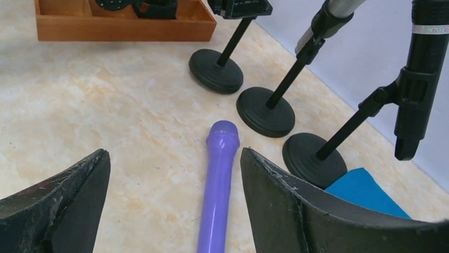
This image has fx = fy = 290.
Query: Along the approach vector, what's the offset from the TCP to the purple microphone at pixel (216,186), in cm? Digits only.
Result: 8.7
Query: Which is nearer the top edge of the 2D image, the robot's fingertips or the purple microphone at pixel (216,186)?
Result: the robot's fingertips
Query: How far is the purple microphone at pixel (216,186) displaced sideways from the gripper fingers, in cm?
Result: right by 4.7
